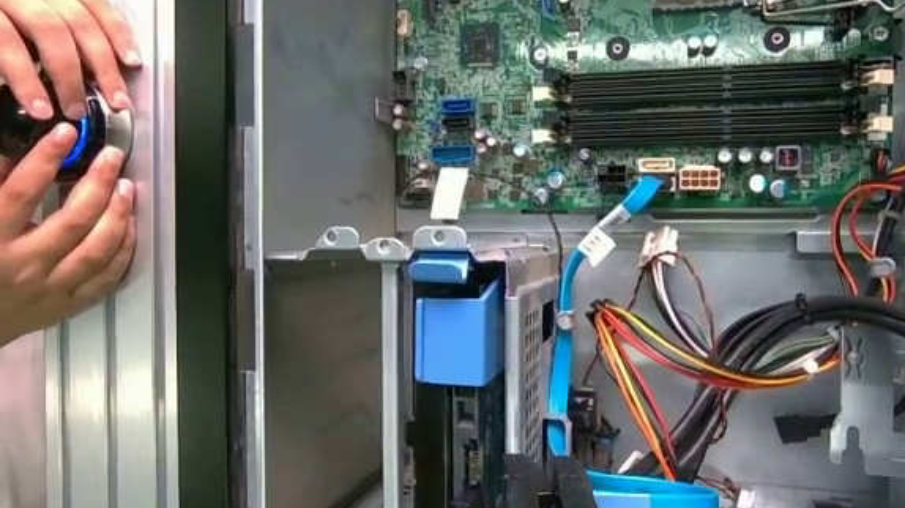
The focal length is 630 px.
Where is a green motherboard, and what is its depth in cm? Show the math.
Position in the image: (590, 44)
Endpoints: (398, 34), (894, 34)
Span in the image = 894 - 398 = 496 px
Real span ≈ 24.6 cm
Distance from the camera = focal length * real span / span in the image = 630 * 24.6 / 496 = 31.2 cm
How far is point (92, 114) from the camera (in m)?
0.389
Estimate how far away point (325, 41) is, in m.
0.283
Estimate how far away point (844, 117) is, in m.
0.287
